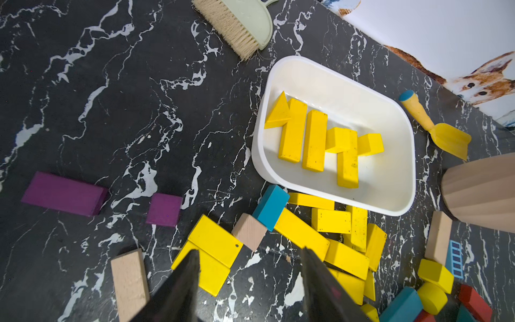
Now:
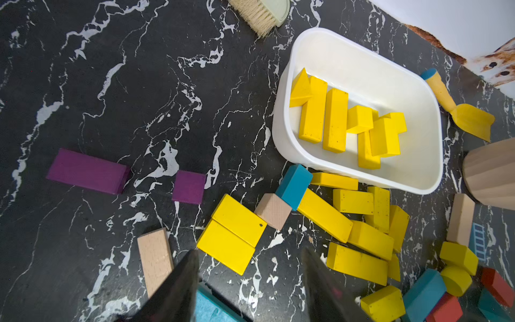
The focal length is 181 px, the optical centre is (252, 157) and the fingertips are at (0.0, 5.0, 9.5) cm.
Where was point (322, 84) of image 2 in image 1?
[301, 106]
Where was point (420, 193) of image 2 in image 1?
[393, 214]
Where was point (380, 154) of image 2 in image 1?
[357, 174]
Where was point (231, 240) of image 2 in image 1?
[206, 261]
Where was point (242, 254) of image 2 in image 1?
[217, 275]
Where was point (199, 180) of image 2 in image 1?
[175, 203]
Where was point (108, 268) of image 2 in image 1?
[81, 290]
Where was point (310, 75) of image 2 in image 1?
[290, 97]
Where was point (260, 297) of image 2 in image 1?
[235, 318]
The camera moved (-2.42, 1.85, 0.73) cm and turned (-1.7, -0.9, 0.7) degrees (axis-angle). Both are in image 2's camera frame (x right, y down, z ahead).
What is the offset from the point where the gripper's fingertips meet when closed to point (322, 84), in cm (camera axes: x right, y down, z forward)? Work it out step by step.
In image 1: (301, 106)
Lens distortion: small
With the camera's turn undone = (301, 106) rotated by (1.7, 0.9, -0.7) degrees = (304, 99)
Shift in x = 304 - 322 = -18 px
Pixels from centre = 304 - 252 = 52 px
Depth = (focal length × move right - pixels from centre × move ahead) / shift = (181 × (-2.42) - 52 × 0.73) / (-18) = (-438.02 - 37.96) / (-18) = -475.98 / (-18) = 26.4 cm
Right of the camera ≈ 10.3 cm
Down from the camera ≈ -10.0 cm
From the fingertips = (right, down, depth) - fingertips = (10.3, -10.0, 26.4) - (0.0, 5.0, 9.5) = (10.3, -15.0, 16.9) cm
Between the fingers? no
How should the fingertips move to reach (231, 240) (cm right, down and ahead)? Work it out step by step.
In image 1: (206, 261)
Lens distortion: small
With the camera's turn undone = (206, 261) rotated by (1.7, 0.9, -0.7) degrees = (211, 254)
Shift in x = 211 - 231 = -20 px
Pixels from centre = 211 - 252 = -41 px
Depth = (focal length × move right - pixels from centre × move ahead) / shift = (181 × (-2.42) - (-41) × 0.73) / (-20) = (-438.02 - (-29.93)) / (-20) = -408.09 / (-20) = 20.4 cm
Right of the camera ≈ -2.4 cm
Down from the camera ≈ 8.8 cm
From the fingertips = (right, down, depth) - fingertips = (-2.4, 8.8, 20.4) - (0.0, 5.0, 9.5) = (-2.4, 3.8, 10.9) cm
Between the fingers? no
